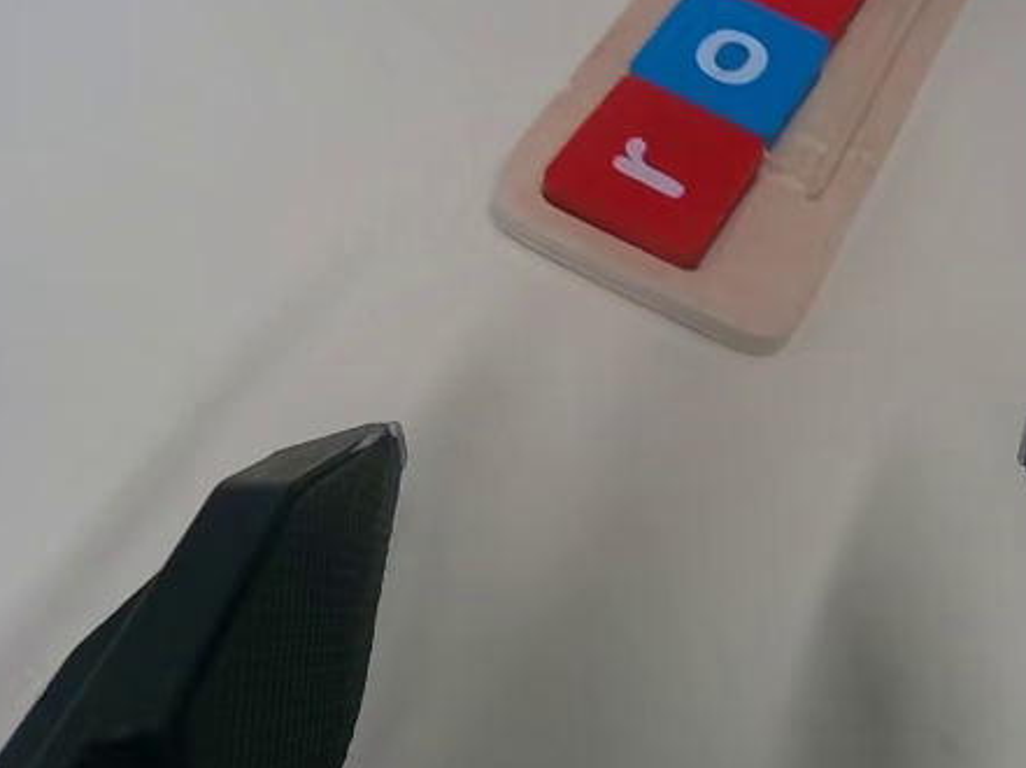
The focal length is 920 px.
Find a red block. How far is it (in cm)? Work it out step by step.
Position in the image: (654, 168)
Endpoints: (579, 132), (730, 208)
Apparent span = √((730 - 579)² + (208 - 132)²) = 169 px
Real span ≈ 3.1 cm
Distance = focal length × real span / apparent span = 920 × 3.1 / 169 = 16.9 cm
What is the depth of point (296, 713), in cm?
7.3
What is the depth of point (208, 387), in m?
0.148
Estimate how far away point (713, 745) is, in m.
0.130
